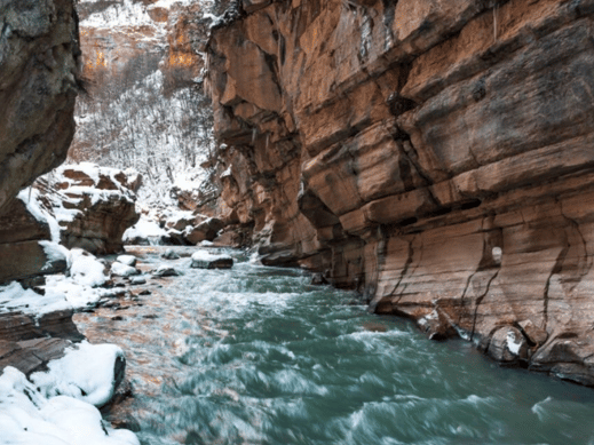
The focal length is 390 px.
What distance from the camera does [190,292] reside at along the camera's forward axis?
14.6m

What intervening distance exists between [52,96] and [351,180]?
7443 mm

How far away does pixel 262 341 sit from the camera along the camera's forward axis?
850cm

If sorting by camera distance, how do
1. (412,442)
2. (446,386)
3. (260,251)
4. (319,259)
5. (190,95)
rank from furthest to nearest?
(190,95), (260,251), (319,259), (446,386), (412,442)

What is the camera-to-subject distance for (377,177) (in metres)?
10.3

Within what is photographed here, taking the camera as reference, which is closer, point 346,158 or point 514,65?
point 514,65

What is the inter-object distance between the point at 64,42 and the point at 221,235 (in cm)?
3139

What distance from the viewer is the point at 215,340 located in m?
8.59

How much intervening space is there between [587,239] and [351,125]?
6043 millimetres

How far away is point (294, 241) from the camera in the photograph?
808 inches

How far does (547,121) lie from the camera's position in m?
6.66

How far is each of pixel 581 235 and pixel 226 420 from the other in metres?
6.40

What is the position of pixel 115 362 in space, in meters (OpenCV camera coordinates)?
(-2.65, 2.03, 5.41)

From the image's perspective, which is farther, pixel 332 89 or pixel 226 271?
pixel 226 271

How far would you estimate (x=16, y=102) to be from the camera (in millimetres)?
5859

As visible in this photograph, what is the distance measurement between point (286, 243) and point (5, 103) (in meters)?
16.2

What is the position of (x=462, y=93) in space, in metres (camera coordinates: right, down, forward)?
(3.16, -2.46, 7.94)

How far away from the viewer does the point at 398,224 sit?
423 inches

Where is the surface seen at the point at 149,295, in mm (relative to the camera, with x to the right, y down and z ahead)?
(-5321, 2639, 13615)

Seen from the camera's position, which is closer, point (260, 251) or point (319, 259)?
point (319, 259)

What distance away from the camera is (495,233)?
329 inches

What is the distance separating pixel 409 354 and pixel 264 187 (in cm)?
1610

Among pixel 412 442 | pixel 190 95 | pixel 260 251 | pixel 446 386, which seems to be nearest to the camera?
pixel 412 442
